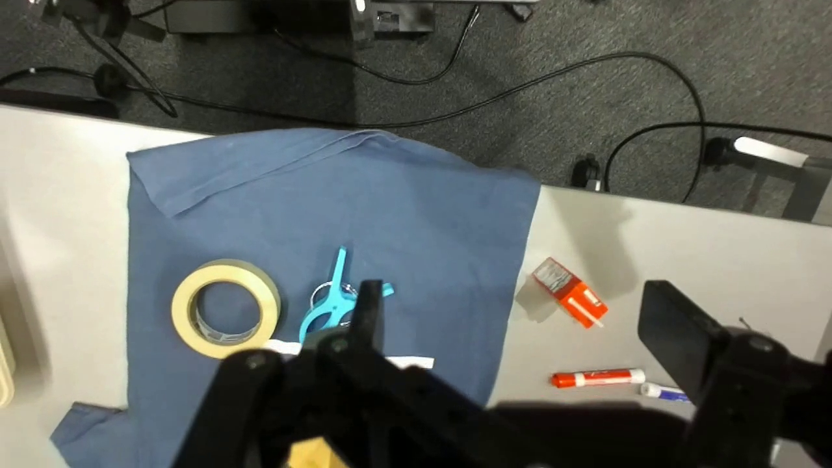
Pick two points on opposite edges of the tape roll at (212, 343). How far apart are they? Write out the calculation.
Physical size ≈ 12.2 cm
Opposite edges: (173, 323), (277, 292)
Apparent size = √((277 - 173)² + (323 - 292)²) = 109 px
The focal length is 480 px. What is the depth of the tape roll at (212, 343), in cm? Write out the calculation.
Depth = focal length · physical size / apparent size = 480 · 12.2 / 109 = 53.7 cm
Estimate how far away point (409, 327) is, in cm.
59.1
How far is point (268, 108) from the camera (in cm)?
122.3
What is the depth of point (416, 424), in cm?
8.4
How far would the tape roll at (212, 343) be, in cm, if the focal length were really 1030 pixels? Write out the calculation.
Depth = focal length · physical size / apparent size = 1030 · 12.2 / 109 = 115.3 cm
